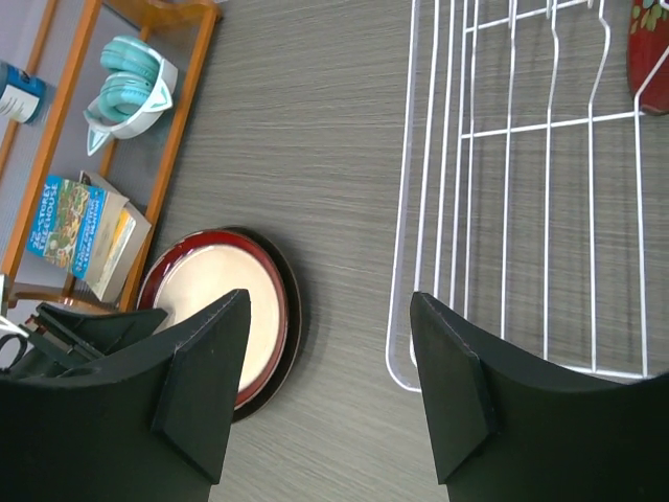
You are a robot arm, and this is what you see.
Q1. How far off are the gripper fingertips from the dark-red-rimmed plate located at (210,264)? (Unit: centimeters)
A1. 36.6 cm

